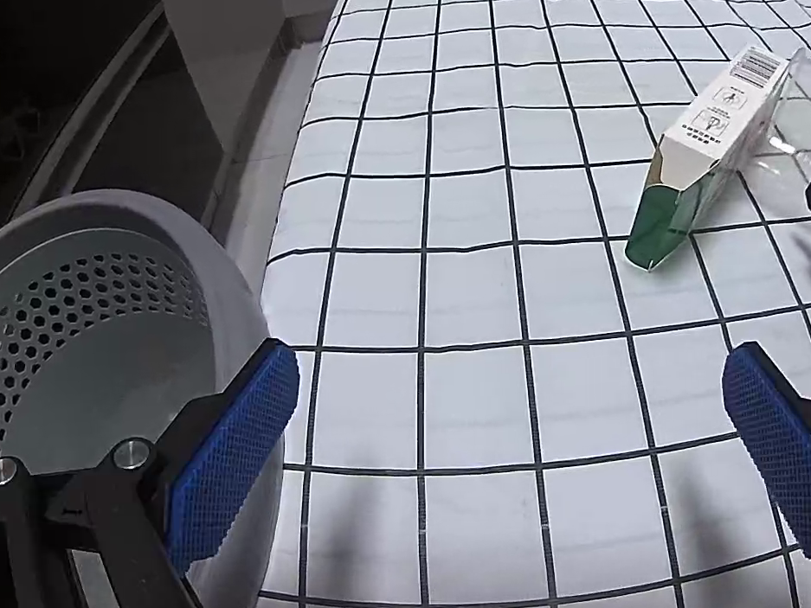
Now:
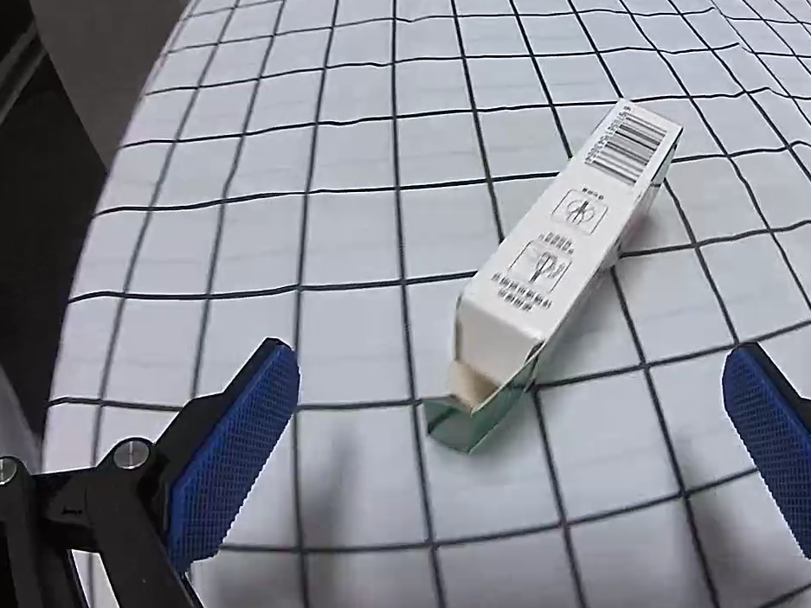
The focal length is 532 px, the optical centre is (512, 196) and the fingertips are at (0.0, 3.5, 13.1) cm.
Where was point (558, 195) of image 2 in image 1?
[715, 89]
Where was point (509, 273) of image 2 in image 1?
[692, 124]
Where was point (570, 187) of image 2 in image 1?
[722, 85]
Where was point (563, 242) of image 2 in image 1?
[723, 112]
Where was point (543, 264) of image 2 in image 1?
[712, 122]
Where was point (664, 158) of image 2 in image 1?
[773, 76]
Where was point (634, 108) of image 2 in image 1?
[749, 47]
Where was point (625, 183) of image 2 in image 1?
[757, 87]
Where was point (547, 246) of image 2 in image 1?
[713, 113]
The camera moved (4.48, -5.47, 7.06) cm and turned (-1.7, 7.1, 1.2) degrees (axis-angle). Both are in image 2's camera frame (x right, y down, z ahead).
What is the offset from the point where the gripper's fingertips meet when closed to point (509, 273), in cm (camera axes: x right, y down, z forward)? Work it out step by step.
In image 1: (692, 124)
Lens distortion: small
With the camera's turn undone = (692, 124) rotated by (1.7, -7.1, -1.2) degrees = (620, 108)
Disparity in y = 108 − 273 = -165 px
Pixels from centre = 108 − 196 = -88 px
Depth = (focal length × move down − pixels from centre × move ahead) ÷ disparity = (532 × (-5.47) − (-88) × 7.06) ÷ (-165) = (-2910.04 − (-621.28)) ÷ (-165) = -2288.76 ÷ (-165) = 13.9 cm
Right of the camera = (x − centre x) × depth ÷ focal length = (509 − 512) × 13.9 ÷ 532 = -0.1 cm
Down from the camera = (y − centre y) × depth ÷ focal length = (273 − 196) × 13.9 ÷ 532 = 2.0 cm
From the fingertips = (right, down, depth) − fingertips = (-0.1, 2.0, 13.9) − (0.0, 3.5, 13.1) = (-0.1, -1.5, 0.8) cm
Would the fingertips close on that exact spot? maybe
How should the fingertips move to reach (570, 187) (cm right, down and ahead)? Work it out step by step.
In image 1: (722, 85)
Lens distortion: too large to triangulate
Depth ≈ 15.7 cm
Right of the camera = (x − centre x) × depth ÷ focal length = (570 − 512) × 15.7 ÷ 532 = 1.7 cm
Down from the camera = (y − centre y) × depth ÷ focal length = (187 − 196) × 15.7 ÷ 532 = -0.3 cm
From the fingertips = (right, down, depth) − fingertips = (1.7, -0.3, 15.7) − (0.0, 3.5, 13.1) = (1.7, -3.8, 2.6) cm
Would the fingertips close on that exact spot? no
